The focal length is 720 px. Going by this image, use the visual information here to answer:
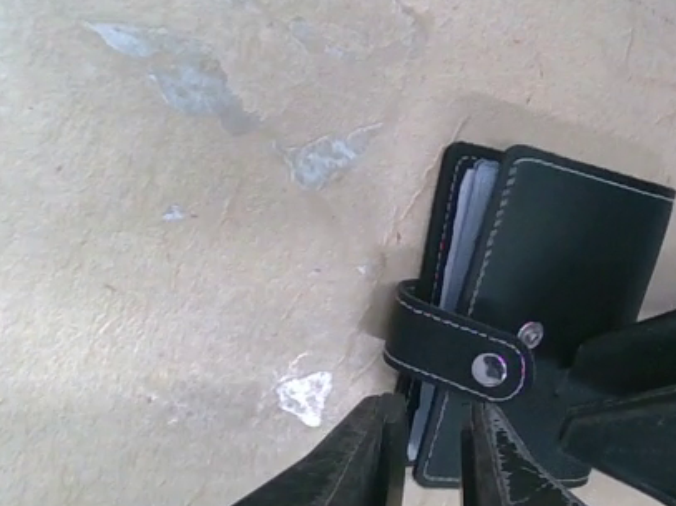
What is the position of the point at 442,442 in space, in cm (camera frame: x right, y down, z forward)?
(3.2, 5.7, 21.2)

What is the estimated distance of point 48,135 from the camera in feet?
0.601

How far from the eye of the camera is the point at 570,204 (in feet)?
0.683

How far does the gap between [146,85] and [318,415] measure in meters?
0.104

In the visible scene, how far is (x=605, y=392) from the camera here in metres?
0.207

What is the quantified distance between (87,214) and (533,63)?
5.16 inches

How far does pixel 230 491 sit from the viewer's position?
0.219 meters

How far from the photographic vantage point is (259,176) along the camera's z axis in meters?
0.199

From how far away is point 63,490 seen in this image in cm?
20.4

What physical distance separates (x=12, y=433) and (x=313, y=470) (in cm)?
12.6

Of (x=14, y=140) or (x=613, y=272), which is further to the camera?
(x=613, y=272)

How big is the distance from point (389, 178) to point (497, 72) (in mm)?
46

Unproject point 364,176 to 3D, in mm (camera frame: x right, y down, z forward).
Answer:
(8, -22, 207)

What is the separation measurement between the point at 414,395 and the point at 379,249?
0.046 meters

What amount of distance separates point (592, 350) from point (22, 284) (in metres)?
0.155

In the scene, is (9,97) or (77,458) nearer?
(9,97)

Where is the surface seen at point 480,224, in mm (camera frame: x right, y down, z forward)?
(42, -8, 207)

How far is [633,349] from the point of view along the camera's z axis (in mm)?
200

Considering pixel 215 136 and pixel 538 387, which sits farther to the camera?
pixel 538 387

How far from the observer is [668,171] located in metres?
0.237

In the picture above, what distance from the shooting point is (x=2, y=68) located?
17.8 cm
